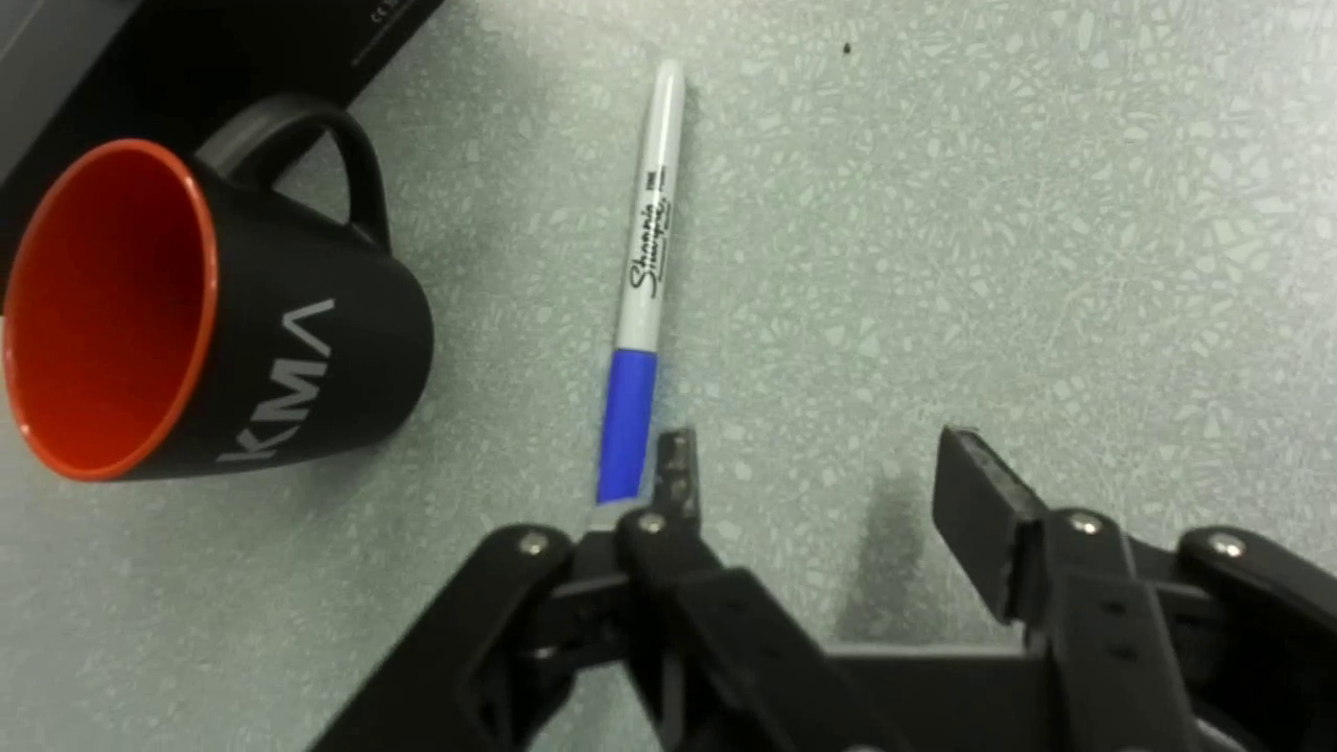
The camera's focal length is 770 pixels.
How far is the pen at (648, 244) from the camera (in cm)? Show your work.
Real size ≈ 13.0 cm
Edge pixels: (617, 504), (671, 61)
Apparent size = √((671 − 617)² + (504 − 61)²) = 446 px
Depth = focal length × real size ÷ apparent size = 770 × 13.0 ÷ 446 = 22.4 cm
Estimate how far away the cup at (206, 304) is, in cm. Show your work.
Real size ≈ 8.4 cm
Edge pixels: (169, 149), (247, 470)
Apparent size = √((247 − 169)² + (470 − 149)²) = 330 px
Depth = focal length × real size ÷ apparent size = 770 × 8.4 ÷ 330 = 19.6 cm
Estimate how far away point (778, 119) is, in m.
0.214
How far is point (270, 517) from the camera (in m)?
0.283
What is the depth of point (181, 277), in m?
0.239
